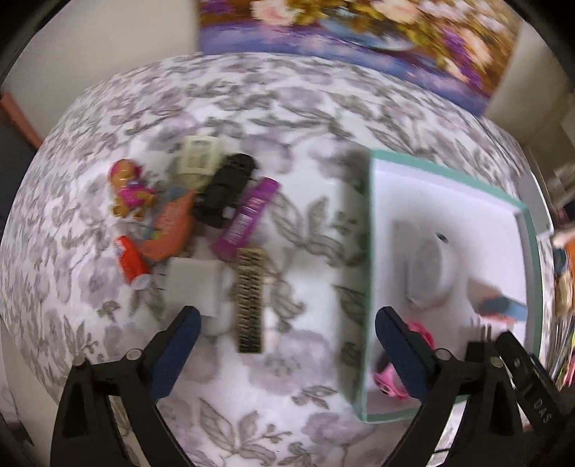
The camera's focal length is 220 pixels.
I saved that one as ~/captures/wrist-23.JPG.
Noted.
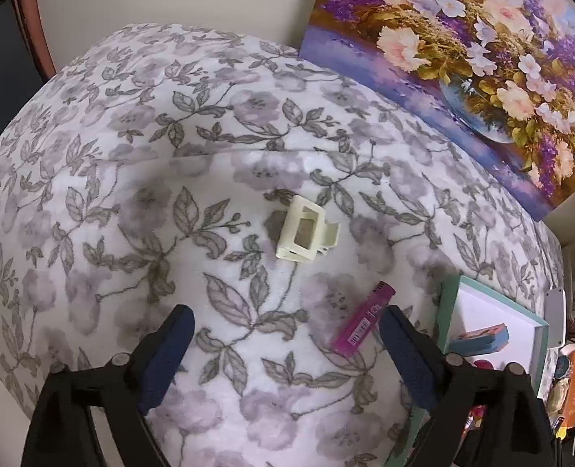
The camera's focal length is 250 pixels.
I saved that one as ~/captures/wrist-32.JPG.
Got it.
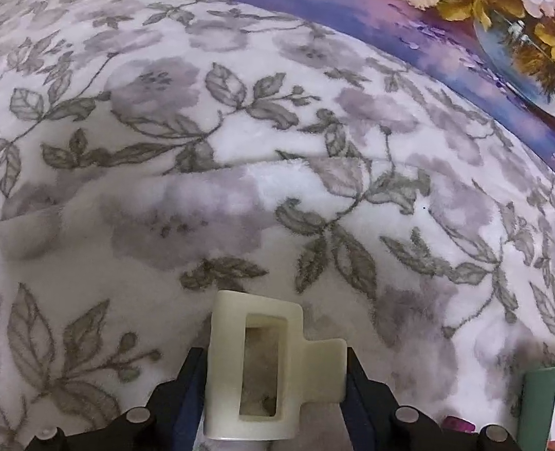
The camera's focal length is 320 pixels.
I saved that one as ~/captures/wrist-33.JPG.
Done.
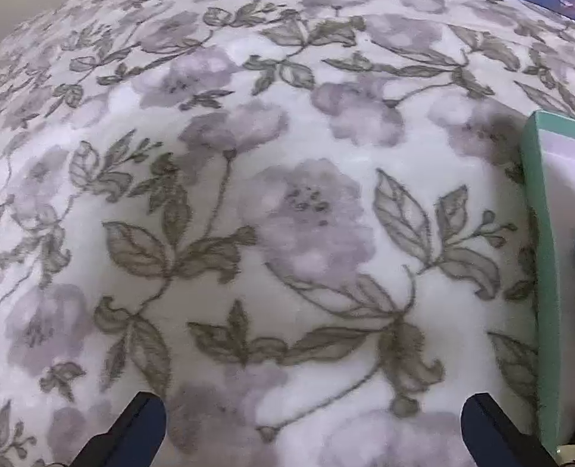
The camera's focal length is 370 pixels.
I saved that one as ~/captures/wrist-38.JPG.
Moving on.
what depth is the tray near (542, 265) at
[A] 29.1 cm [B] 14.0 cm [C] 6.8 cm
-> [B] 14.0 cm
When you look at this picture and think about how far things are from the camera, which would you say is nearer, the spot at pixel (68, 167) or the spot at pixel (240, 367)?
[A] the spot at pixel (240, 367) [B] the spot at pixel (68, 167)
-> [A] the spot at pixel (240, 367)
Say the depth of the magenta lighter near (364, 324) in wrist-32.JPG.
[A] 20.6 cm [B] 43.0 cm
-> [A] 20.6 cm
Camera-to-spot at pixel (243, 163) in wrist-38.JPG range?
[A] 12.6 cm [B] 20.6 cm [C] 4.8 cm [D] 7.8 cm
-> [B] 20.6 cm
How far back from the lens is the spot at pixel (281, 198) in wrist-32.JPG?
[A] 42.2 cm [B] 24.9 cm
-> [B] 24.9 cm
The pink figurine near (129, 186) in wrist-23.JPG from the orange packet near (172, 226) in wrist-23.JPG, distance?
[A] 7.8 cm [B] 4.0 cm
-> [A] 7.8 cm
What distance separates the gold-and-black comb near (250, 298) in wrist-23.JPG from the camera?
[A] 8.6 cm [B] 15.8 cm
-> [B] 15.8 cm
